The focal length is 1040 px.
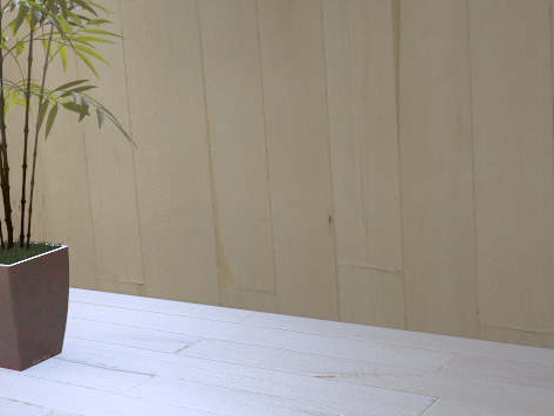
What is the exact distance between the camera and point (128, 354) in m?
2.50

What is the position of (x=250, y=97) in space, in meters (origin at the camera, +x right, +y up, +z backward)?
(-0.07, 0.28, -2.67)

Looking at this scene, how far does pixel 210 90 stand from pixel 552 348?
3.49 ft

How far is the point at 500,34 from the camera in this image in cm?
230

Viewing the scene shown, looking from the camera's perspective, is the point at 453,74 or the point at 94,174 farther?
the point at 94,174

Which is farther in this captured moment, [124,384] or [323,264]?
[323,264]

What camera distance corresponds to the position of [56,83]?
3003 mm

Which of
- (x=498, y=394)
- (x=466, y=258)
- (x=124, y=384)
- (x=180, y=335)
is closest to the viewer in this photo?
(x=498, y=394)

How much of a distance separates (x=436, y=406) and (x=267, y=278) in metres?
0.77

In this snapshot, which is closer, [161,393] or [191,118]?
[161,393]

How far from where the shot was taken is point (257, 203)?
272 centimetres

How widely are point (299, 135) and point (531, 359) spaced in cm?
77

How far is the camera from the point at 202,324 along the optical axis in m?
2.71

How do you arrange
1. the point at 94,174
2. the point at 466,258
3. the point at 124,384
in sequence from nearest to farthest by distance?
the point at 124,384, the point at 466,258, the point at 94,174

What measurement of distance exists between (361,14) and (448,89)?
276 millimetres

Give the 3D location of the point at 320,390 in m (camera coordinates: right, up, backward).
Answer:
(0.09, -0.38, -2.21)

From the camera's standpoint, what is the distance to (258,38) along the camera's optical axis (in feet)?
8.58

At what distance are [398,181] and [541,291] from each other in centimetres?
41

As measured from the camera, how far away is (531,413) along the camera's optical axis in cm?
204

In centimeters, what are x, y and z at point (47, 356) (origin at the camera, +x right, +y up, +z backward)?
(-56, -36, -249)

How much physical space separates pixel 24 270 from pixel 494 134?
1114 millimetres

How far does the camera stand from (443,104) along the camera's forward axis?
7.87ft

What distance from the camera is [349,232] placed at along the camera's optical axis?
8.51ft
